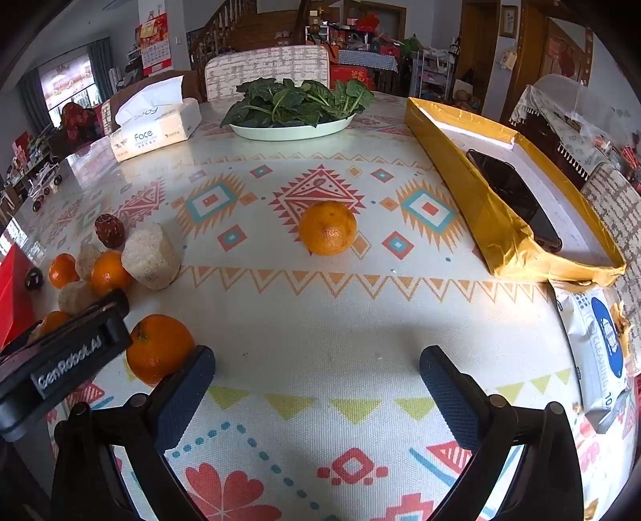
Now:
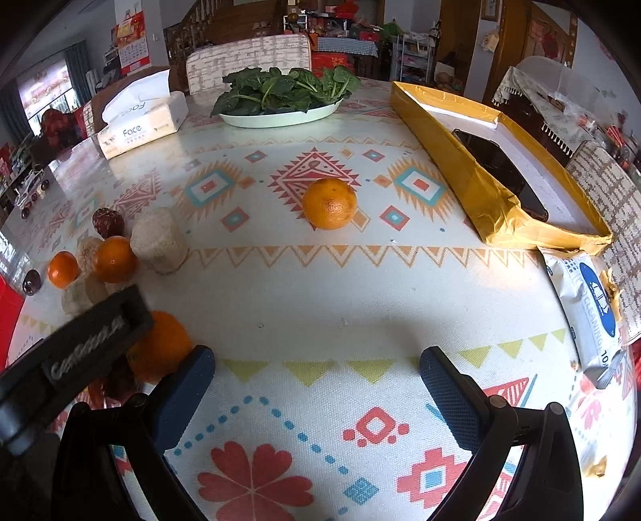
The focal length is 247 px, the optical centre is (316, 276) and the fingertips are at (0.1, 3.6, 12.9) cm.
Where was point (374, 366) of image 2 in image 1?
[357, 406]
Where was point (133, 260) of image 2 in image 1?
[125, 274]
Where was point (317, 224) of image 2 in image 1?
[313, 249]
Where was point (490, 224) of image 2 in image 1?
[499, 255]
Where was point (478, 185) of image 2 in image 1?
[490, 213]
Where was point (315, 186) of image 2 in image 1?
[314, 209]
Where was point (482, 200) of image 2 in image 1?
[492, 230]
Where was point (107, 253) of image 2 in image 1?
[100, 266]
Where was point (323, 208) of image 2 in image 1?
[319, 233]
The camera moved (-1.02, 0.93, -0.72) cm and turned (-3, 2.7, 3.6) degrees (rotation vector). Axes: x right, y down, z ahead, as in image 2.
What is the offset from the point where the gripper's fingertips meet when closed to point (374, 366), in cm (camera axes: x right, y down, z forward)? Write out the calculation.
Match in image 1: (357, 406)
Lens distortion: significant, but it mostly cancels in the depth
With the camera's turn undone = (357, 406) rotated by (3, -2.7, -3.6) degrees = (352, 387)
Disparity in x = 352 - 374 = -22 px
Pixels from centre = 352 - 316 = 36 px
Depth = (focal length · move right - pixels from centre · move ahead) / disparity = (247 · (-1.02) - 36 · (-0.72)) / (-22) = (-251.94 - (-25.92)) / (-22) = -226.02 / (-22) = 10.3 cm
Right of the camera ≈ 2.6 cm
Down from the camera ≈ 4.0 cm
Offset = (right, down, depth) - fingertips = (2.6, 4.0, 10.3) - (0.1, 3.6, 12.9) = (2.5, 0.4, -2.6) cm
Between the fingers? maybe
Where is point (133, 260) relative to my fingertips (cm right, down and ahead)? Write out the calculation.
Match in image 1: (125, 274)
Lens distortion: too large to triangulate
Depth ≈ 13.4 cm
Right of the camera ≈ -12.5 cm
Down from the camera ≈ -1.1 cm
Offset = (right, down, depth) - fingertips = (-12.5, -1.1, 13.4) - (0.1, 3.6, 12.9) = (-12.6, -4.7, 0.5) cm
Between the fingers? no
